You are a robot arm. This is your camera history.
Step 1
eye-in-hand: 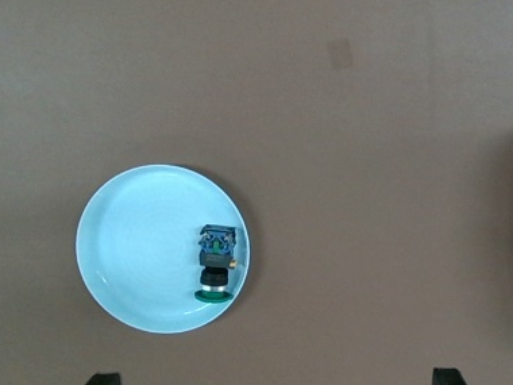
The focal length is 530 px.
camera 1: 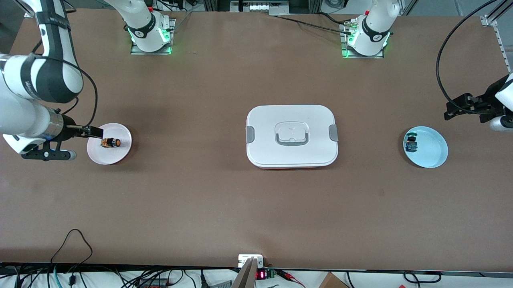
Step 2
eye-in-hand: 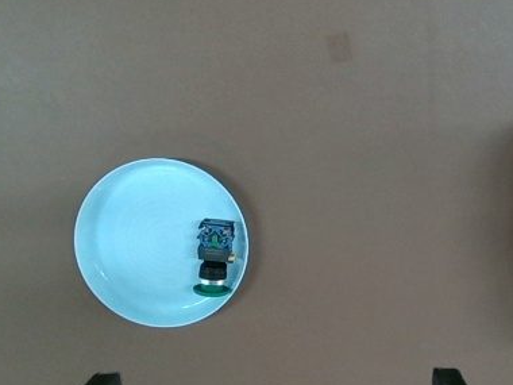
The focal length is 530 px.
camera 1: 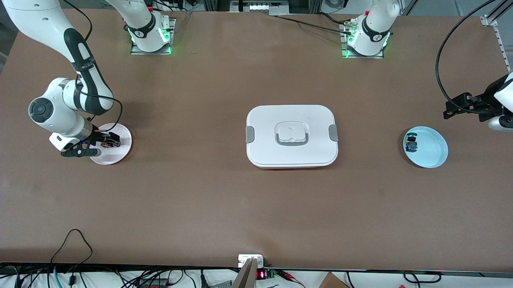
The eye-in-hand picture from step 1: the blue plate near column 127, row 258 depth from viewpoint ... 0.588m
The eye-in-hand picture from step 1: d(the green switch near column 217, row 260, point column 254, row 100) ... 0.171m
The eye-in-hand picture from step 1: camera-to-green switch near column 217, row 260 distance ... 0.550m
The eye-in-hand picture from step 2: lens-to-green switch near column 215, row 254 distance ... 0.549m
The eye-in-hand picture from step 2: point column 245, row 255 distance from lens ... 0.560m
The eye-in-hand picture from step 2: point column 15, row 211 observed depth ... 0.596m
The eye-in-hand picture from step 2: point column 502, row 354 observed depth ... 0.564m
